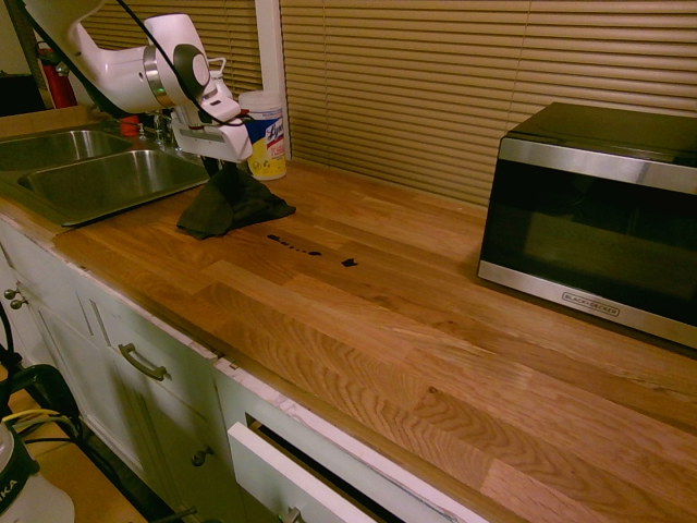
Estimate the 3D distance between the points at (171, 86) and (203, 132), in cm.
16.6
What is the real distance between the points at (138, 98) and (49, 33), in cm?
14.4
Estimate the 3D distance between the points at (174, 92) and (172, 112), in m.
0.23
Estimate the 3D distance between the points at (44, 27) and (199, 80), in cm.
21.0
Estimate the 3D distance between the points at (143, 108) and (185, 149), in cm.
20.7
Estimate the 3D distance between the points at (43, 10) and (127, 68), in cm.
15.6
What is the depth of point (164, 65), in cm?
64.9
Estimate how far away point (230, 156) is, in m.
0.81
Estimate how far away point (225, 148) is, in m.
0.81
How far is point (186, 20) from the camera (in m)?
0.71
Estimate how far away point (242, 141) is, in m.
0.80
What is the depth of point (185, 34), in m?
0.71
